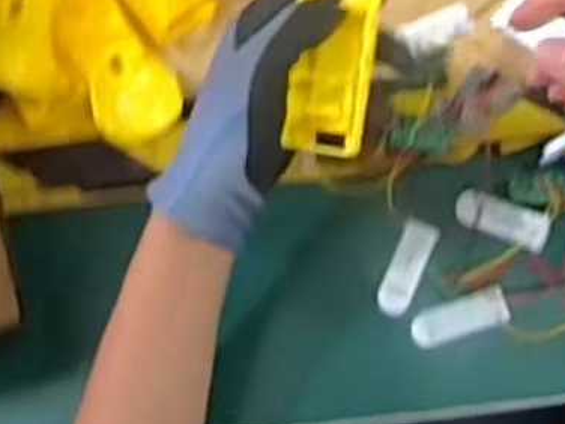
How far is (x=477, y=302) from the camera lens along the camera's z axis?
1.767 feet

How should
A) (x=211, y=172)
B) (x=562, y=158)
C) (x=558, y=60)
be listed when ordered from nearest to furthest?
(x=558, y=60), (x=211, y=172), (x=562, y=158)

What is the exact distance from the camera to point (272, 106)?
0.464 m

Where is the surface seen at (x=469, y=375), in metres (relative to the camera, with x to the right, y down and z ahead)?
(0.117, 0.102, 0.558)

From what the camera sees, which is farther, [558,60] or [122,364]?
[122,364]

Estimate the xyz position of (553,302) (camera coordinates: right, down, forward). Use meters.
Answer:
(0.165, 0.055, 0.538)

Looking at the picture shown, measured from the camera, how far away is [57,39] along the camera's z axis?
0.594m

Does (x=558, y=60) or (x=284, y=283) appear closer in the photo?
(x=558, y=60)

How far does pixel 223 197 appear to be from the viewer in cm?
46.7

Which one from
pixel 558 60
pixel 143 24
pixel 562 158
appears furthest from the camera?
pixel 143 24

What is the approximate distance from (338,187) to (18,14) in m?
0.217

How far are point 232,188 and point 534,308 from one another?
0.205 m

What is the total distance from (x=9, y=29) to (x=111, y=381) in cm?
23.0

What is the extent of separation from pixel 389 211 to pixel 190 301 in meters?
0.147

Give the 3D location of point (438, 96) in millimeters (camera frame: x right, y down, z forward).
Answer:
(96, -71, 558)

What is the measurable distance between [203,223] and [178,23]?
0.574ft

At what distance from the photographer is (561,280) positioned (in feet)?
1.768

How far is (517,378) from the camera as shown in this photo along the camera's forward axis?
1.813 feet

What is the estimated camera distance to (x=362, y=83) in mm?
459

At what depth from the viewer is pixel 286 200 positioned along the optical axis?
0.579 m

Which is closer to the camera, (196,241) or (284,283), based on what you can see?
(196,241)

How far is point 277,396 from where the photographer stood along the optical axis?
0.580m

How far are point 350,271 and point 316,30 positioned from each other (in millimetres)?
177
